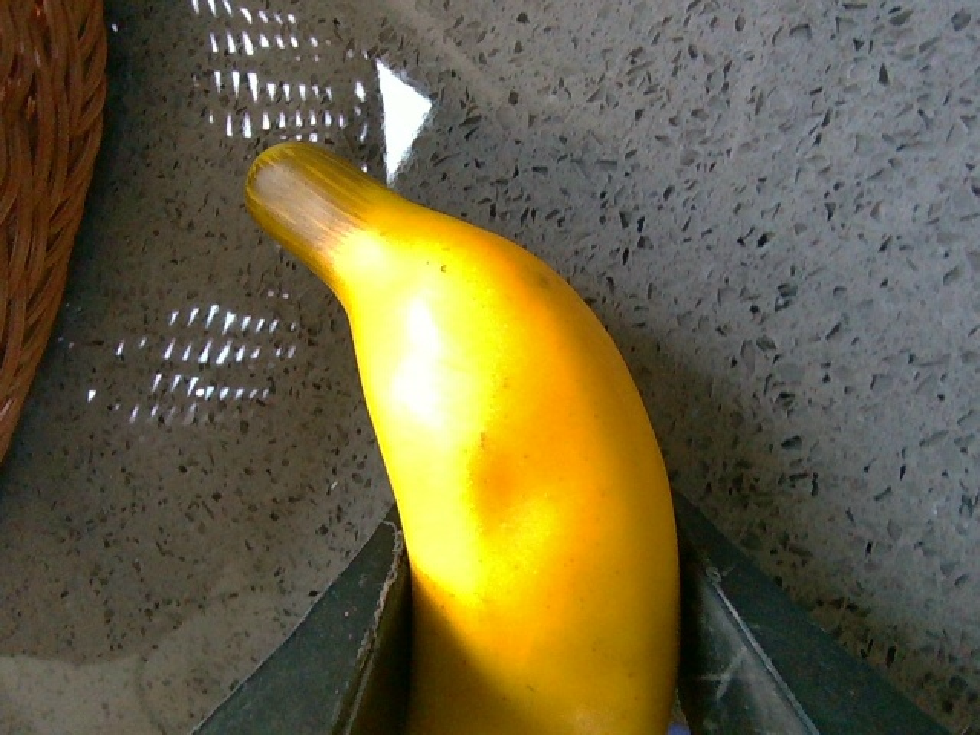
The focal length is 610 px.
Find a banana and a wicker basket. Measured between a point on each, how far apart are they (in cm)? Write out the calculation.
Banana: pixel (518, 443), depth ≈ 7.2 cm
Wicker basket: pixel (52, 39), depth ≈ 12.8 cm
Difference across the image ≈ 12.4 cm
Depth difference = 12.8 - 7.2 = 5.6 cm
Distance = √(difference across the image² + depth difference²) = √(12.4² + 5.6²) = 13.6 cm
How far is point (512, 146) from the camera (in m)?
0.114
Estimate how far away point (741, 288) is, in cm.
10.1
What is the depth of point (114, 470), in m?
0.151
